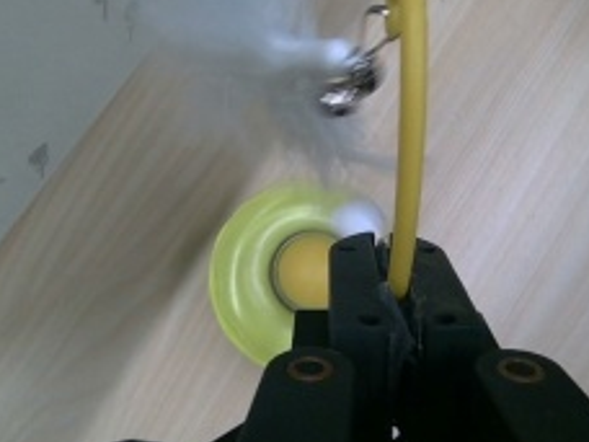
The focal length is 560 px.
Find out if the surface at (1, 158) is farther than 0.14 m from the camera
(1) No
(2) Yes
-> (2) Yes
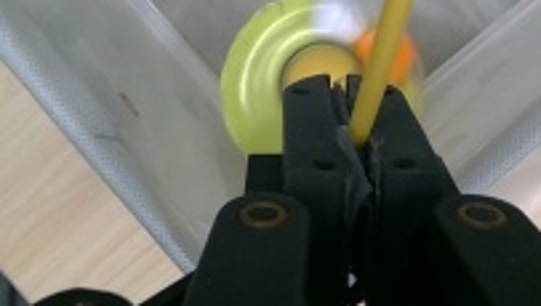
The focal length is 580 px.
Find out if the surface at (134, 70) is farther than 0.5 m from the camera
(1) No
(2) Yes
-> (1) No
